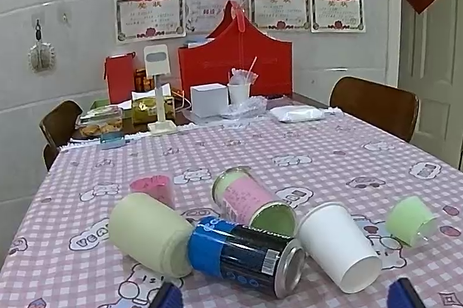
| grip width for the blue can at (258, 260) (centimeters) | 5.8 |
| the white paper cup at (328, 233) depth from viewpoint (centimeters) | 39.3 |
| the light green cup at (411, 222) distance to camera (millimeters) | 438 |
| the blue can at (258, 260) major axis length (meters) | 0.125 |
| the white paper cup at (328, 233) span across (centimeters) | 5.8 |
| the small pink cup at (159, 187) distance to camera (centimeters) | 47.9 |
